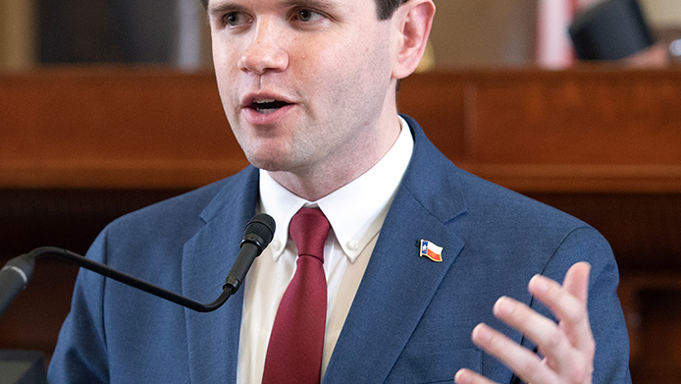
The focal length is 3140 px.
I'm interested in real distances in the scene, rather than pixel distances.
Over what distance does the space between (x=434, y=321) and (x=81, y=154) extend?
96.5 inches

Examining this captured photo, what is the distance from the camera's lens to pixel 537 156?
209 inches

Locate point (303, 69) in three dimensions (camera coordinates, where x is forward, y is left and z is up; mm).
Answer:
(3105, 36, 121)

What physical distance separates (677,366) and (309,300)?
2.25 m

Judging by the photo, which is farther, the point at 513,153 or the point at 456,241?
the point at 513,153

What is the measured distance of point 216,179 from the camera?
5521 mm

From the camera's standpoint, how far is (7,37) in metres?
13.0

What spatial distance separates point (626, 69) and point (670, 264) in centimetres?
41

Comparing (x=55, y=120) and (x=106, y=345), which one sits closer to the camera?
(x=106, y=345)

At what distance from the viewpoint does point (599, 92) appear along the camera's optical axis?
17.3 feet

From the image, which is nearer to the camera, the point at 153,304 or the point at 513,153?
the point at 153,304

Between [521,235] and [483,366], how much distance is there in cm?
18

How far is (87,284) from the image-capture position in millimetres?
3553

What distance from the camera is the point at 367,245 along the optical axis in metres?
3.41

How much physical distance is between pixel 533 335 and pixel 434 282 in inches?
33.0

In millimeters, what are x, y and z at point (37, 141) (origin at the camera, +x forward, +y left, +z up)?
(5656, 546, 90)

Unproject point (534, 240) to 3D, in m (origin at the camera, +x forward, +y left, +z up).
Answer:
(3.31, -0.20, -0.05)

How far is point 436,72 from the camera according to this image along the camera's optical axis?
17.7 ft

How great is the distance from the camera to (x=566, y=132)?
17.3 feet

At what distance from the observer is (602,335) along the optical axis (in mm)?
3081

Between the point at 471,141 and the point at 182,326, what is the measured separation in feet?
6.67
